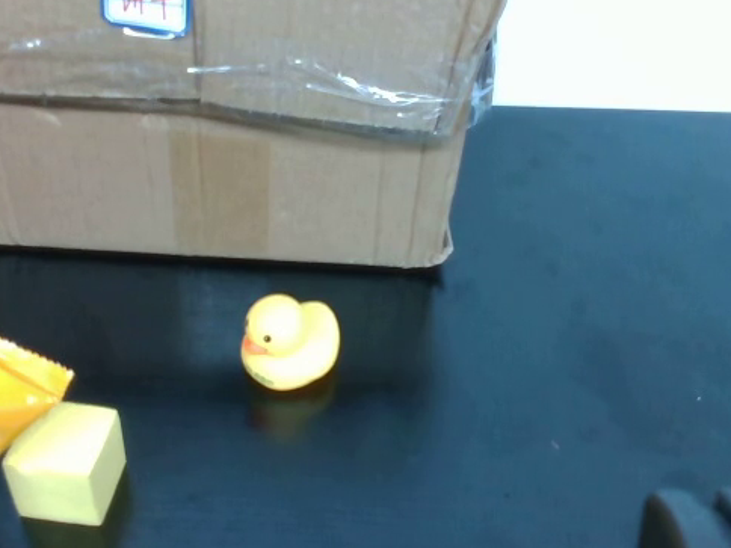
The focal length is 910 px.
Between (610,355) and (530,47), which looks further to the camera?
(530,47)

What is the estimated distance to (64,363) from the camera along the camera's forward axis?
44.5 centimetres

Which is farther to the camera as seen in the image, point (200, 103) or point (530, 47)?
point (530, 47)

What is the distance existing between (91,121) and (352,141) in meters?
0.13

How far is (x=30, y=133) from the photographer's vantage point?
0.46 meters

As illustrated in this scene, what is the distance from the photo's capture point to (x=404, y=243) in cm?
50.5

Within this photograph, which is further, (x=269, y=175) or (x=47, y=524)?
(x=269, y=175)

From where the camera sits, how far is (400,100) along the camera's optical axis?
435 millimetres

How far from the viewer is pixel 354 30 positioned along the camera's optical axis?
41.5cm

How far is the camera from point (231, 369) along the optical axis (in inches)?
17.77

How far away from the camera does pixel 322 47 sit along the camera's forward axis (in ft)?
1.38

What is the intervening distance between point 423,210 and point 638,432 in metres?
0.16

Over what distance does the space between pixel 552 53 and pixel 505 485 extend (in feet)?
1.21

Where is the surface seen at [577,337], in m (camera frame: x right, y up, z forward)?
(0.112, -0.034, 0.489)

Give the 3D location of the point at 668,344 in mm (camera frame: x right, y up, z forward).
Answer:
(160, -38, 491)

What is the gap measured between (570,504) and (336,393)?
12.0 cm

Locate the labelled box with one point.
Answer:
(188, 127)

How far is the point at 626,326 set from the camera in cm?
50.0
